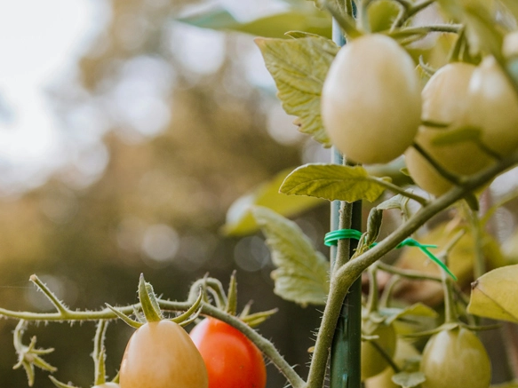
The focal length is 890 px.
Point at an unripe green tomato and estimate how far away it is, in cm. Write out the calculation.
Pixel: (452, 114)
Edges: (438, 194), (454, 63)
Span in the image = sqrt((454 - 438)^2 + (194 - 63)^2) = 132 px
Actual span ≈ 3.8 cm
Depth = focal length * actual span / span in the image = 890 * 3.8 / 132 = 25.6 cm
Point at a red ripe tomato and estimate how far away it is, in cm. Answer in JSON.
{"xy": [228, 373], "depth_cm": 34.3}
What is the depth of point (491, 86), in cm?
24.1
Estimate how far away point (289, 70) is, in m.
0.281
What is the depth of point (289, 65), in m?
0.280
